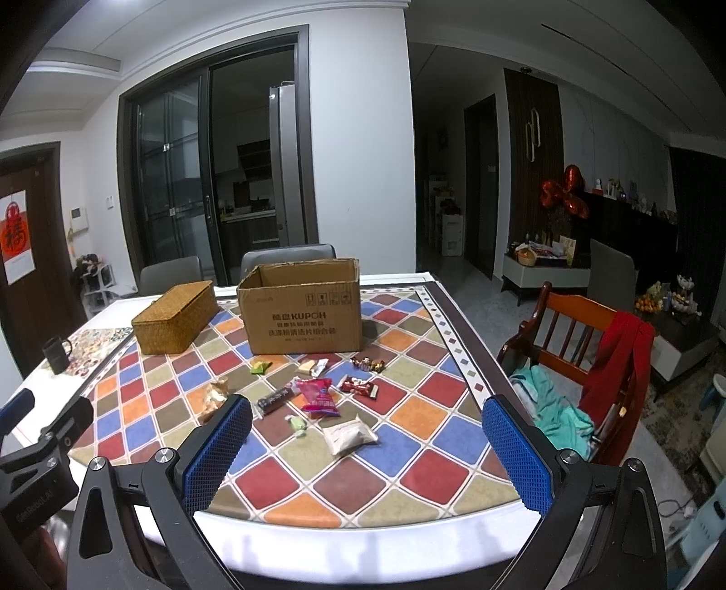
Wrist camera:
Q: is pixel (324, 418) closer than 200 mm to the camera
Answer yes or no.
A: no
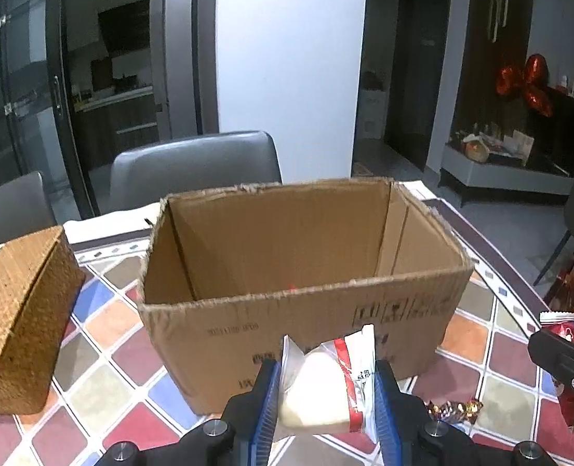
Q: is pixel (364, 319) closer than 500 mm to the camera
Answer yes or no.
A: yes
